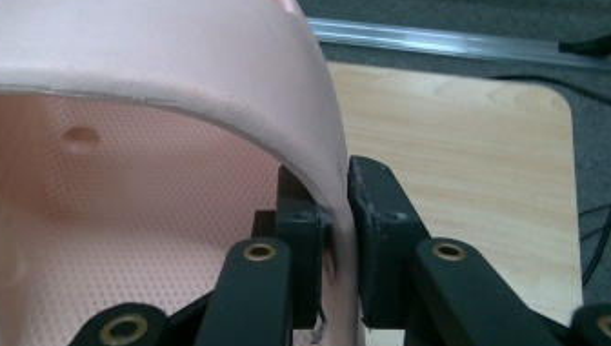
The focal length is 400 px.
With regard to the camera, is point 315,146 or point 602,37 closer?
point 315,146

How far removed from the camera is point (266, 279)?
0.064 metres

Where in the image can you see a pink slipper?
[140, 133]

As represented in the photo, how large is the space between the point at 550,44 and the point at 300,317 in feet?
4.446

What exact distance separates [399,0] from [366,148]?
3.710ft

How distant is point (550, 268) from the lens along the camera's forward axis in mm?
263

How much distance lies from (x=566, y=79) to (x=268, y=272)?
1.302 m

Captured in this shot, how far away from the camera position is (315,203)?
3.31 inches

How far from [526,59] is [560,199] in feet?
3.393

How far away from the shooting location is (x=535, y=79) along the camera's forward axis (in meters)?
1.113

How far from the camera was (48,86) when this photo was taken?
6.6 cm

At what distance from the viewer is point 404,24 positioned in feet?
4.038

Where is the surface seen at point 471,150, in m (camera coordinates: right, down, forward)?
(0.128, -0.018, 0.305)

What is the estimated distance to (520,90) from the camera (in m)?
0.324

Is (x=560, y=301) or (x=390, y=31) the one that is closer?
(x=560, y=301)

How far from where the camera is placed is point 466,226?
281 millimetres

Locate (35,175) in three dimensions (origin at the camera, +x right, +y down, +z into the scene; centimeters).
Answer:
(-10.4, 0.1, 14.9)
